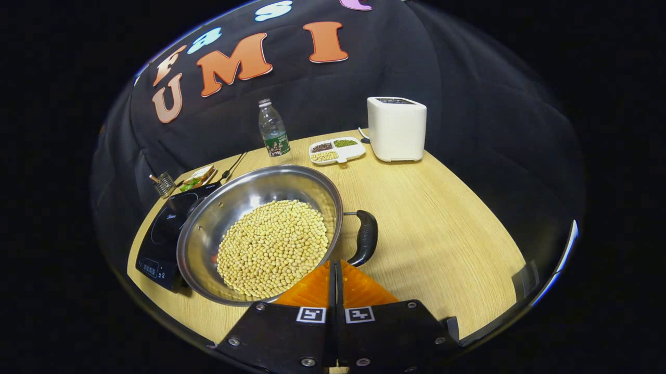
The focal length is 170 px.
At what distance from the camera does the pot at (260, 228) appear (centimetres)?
25.5 centimetres
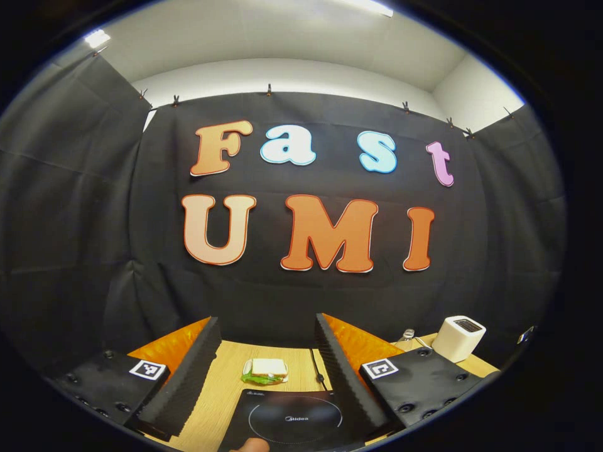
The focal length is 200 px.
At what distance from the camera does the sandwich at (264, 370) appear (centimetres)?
43.9 centimetres
